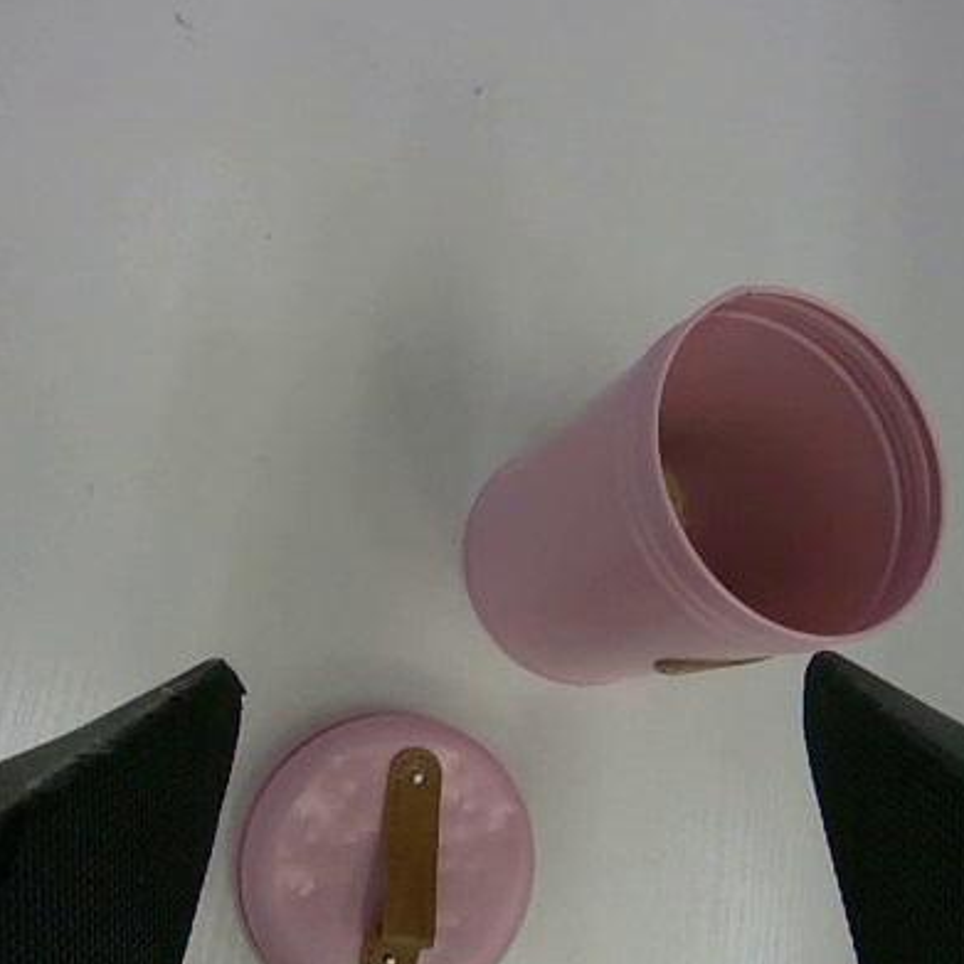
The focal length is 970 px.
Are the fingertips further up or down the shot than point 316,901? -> The fingertips are further up in the shot.
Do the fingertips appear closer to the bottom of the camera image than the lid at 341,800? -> No.
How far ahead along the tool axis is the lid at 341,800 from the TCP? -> 7.0 centimetres in the pointing direction.
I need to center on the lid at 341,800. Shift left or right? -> The lid at 341,800? left.
